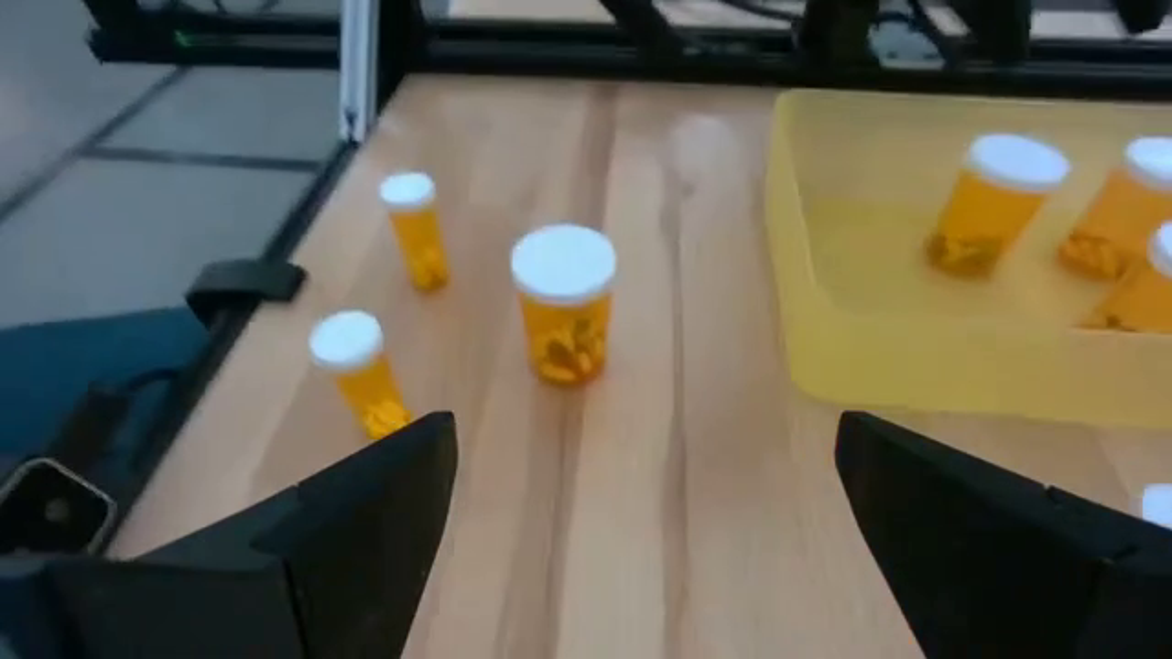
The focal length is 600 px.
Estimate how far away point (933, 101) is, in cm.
33.9
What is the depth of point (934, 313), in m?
0.319
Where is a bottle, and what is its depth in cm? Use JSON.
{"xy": [1015, 171], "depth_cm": 28.9}
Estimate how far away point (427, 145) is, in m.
0.432
